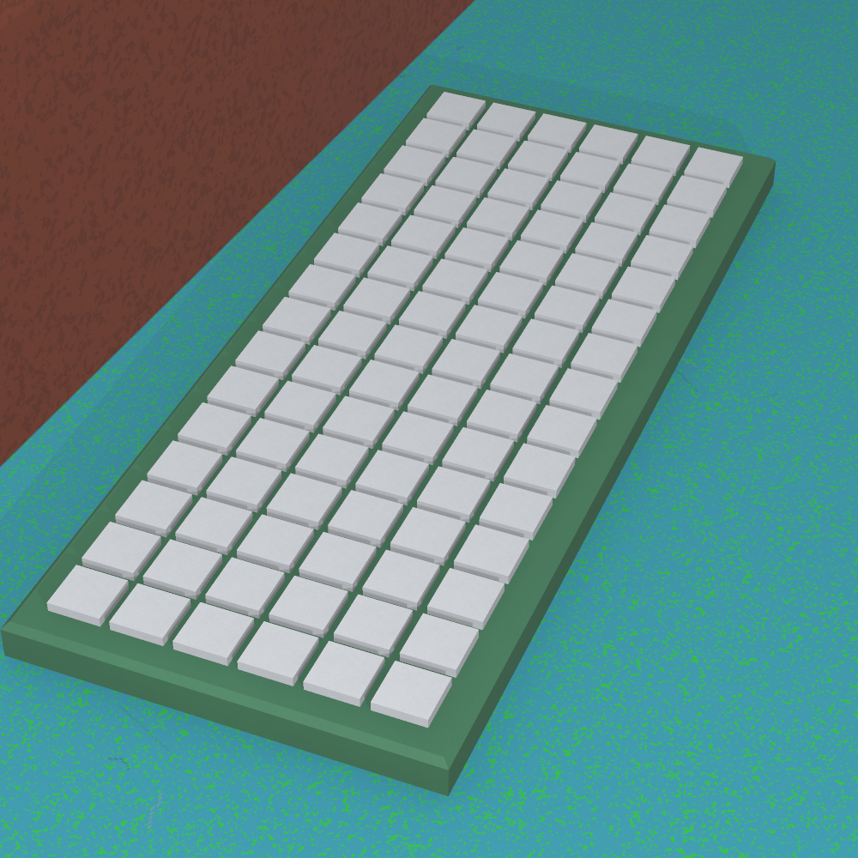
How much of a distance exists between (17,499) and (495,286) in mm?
165

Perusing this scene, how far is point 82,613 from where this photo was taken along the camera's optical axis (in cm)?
59.7

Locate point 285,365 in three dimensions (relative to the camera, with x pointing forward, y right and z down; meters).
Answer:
(0.679, -0.044, -0.019)

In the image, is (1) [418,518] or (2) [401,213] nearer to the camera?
(1) [418,518]

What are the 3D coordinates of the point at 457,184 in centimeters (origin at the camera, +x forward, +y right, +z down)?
(75.5, 1.0, -8.3)

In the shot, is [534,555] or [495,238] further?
[495,238]

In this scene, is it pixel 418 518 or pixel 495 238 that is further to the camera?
pixel 495 238

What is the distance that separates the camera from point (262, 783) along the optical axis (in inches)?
22.60

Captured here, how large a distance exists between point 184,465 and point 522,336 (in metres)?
0.117

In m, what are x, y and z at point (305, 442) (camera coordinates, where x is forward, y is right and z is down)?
(0.654, -0.036, 0.004)

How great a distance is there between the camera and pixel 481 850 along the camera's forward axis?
0.557m

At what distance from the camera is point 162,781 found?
575mm

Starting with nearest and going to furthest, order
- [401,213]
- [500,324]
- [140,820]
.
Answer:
[140,820], [500,324], [401,213]

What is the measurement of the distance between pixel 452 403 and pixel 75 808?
0.565 feet

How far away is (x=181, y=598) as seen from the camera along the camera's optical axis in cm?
60.2

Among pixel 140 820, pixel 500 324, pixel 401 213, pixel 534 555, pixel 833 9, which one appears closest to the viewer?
pixel 140 820

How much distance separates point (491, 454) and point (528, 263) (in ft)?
0.312

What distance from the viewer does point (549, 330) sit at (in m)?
0.692

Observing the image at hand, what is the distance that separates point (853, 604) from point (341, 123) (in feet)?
2.914

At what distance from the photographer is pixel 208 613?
0.597 m

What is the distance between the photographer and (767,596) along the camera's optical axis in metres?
0.626

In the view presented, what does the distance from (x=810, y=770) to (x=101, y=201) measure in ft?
2.394

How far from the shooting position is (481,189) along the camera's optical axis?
753mm
